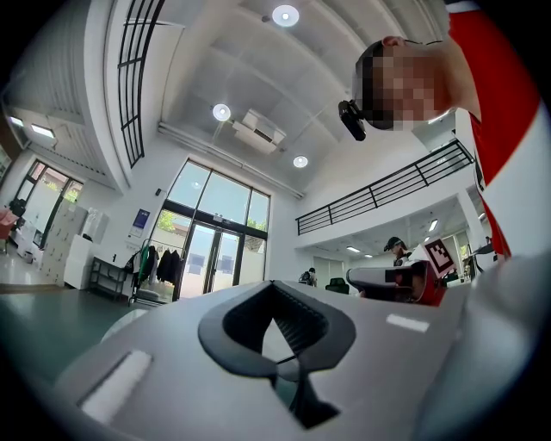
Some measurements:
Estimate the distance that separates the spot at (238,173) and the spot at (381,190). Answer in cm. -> 471.4 centimeters
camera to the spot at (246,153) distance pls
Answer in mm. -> 4868 millimeters
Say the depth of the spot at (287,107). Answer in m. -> 3.589 meters
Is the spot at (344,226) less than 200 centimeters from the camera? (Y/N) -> N
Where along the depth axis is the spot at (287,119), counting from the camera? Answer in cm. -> 394.9 centimeters
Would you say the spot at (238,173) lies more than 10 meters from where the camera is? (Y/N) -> N
